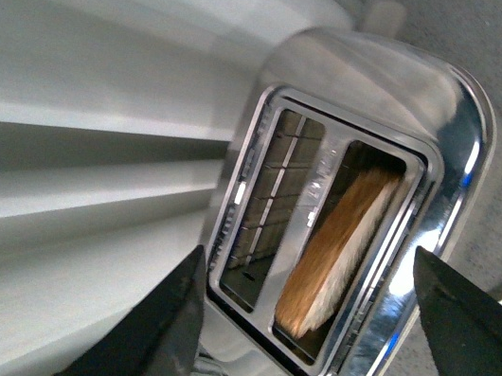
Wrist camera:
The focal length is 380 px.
the toaster left-right offset: 0.040 metres to the right
the toaster depth: 0.251 metres
